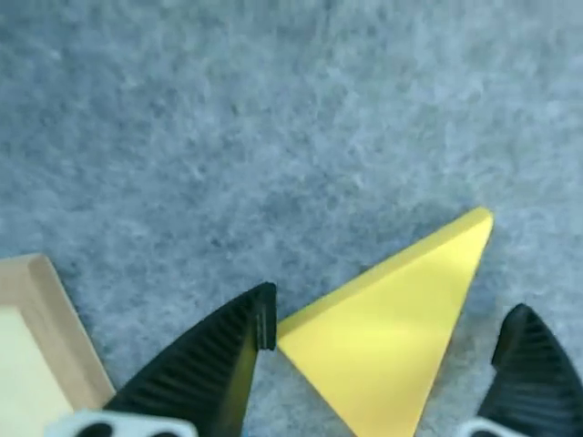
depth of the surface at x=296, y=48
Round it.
In camera coordinates, the surface at x=296, y=48 has a depth of 0.10 m.

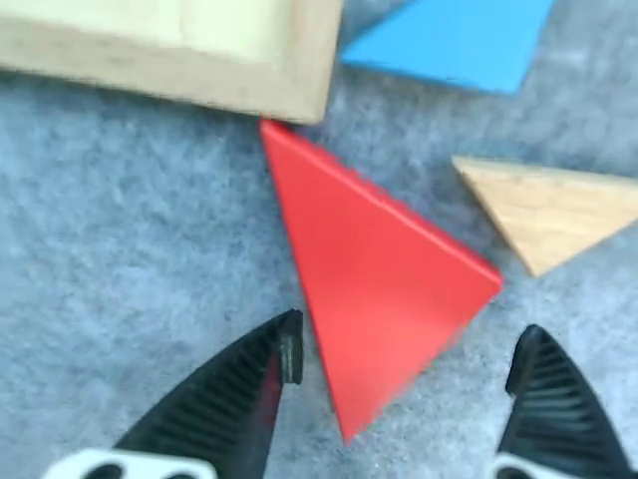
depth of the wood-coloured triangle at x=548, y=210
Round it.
In camera coordinates, the wood-coloured triangle at x=548, y=210 has a depth of 0.10 m.

